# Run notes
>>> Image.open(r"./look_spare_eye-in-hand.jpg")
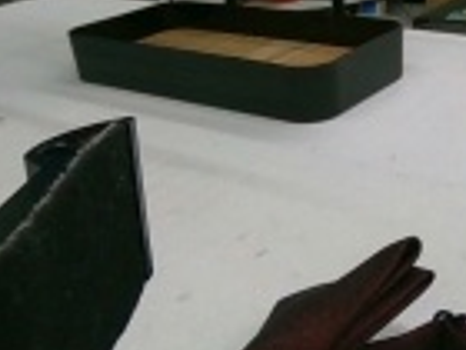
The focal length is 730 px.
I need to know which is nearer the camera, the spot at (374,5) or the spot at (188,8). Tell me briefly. The closer one is the spot at (188,8).
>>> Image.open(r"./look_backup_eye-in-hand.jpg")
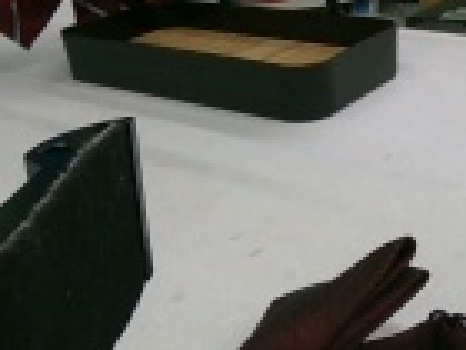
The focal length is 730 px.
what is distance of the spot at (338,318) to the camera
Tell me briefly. 16.8 cm or so.
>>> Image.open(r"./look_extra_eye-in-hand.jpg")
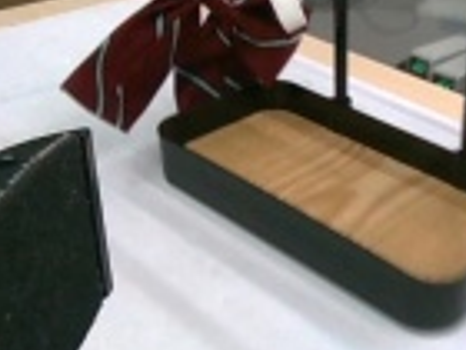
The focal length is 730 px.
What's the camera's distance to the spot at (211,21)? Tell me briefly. Somewhere near 42.8 cm.
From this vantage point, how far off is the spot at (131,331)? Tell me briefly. Approximately 32.0 cm.
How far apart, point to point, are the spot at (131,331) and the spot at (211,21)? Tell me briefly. Estimated: 19.1 cm.
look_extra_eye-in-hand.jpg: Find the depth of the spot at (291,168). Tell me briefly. Estimated at 40.8 cm.
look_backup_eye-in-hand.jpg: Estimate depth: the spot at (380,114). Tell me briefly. The camera is 35.8 cm from the spot at (380,114).
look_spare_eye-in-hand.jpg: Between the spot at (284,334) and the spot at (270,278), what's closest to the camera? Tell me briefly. The spot at (284,334) is closest.
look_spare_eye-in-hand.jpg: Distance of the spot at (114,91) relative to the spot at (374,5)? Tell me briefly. ~270.3 cm
